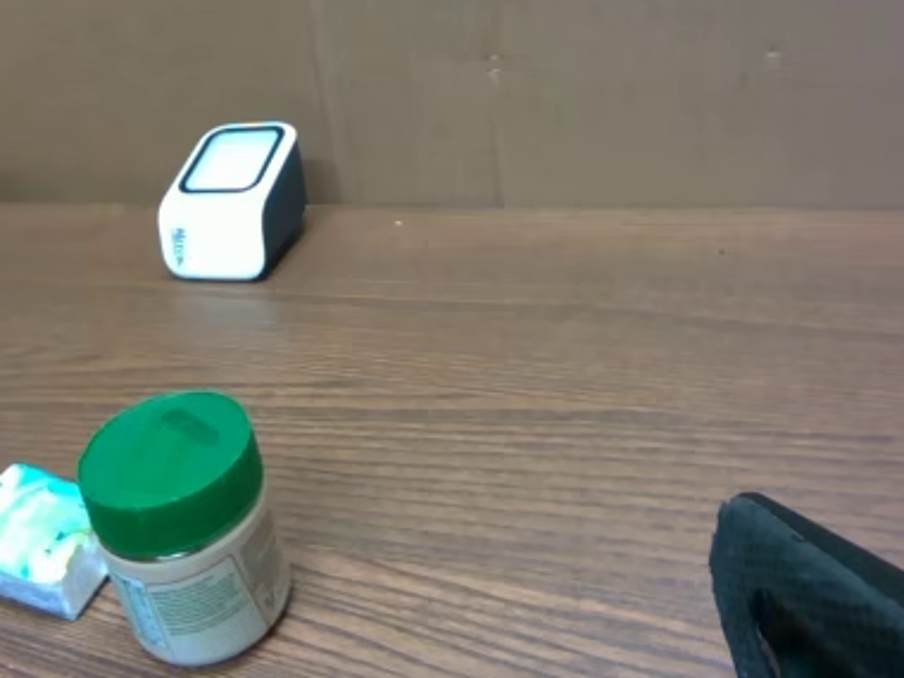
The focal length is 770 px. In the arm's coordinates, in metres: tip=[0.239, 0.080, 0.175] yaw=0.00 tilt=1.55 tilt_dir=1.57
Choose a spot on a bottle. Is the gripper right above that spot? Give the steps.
Bottle: at (170, 467)
Where the gripper would land: below the picture
Error right in the picture ≈ -0.079 m
Error up in the picture ≈ 0.141 m
Picture right, in the arm's axes = (cos(yaw), sin(yaw)) = (cos(0.00), sin(0.00)) = (1.000, 0.000)
Picture up, in the arm's axes = (-sin(yaw), cos(yaw)) = (0.000, 1.000)
Move = error right × picture right + error up × picture up = -0.079 × (1.000, 0.000) + 0.141 × (0.000, 1.000) = (-0.079, 0.141) m
Target = tip + move = (0.239, 0.080) + (-0.079, 0.141) = (0.160, 0.221) m
Length of the move = √((-0.079)² + 0.141²) = 0.162 m
Lined up (within 0.02 m)? 0.162 ≥ 0.02, so no
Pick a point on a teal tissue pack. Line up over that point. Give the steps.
Teal tissue pack: at (27, 543)
Where the gripper would land: below the picture
Error right in the picture ≈ -0.161 m
Error up in the picture ≈ 0.167 m
Picture right, in the arm's axes = (cos(yaw), sin(yaw)) = (cos(0.00), sin(0.00)) = (1.000, 0.000)
Picture up, in the arm's axes = (-sin(yaw), cos(yaw)) = (0.000, 1.000)
Move = error right × picture right + error up × picture up = -0.161 × (1.000, 0.000) + 0.167 × (0.000, 1.000) = (-0.161, 0.167) m
Target = tip + move = (0.239, 0.080) + (-0.161, 0.167) = (0.078, 0.247) m
Length of the move = √((-0.161)² + 0.167²) = 0.232 m
Lined up before the move (within 0.02 m)? 0.232 ≥ 0.02, so no
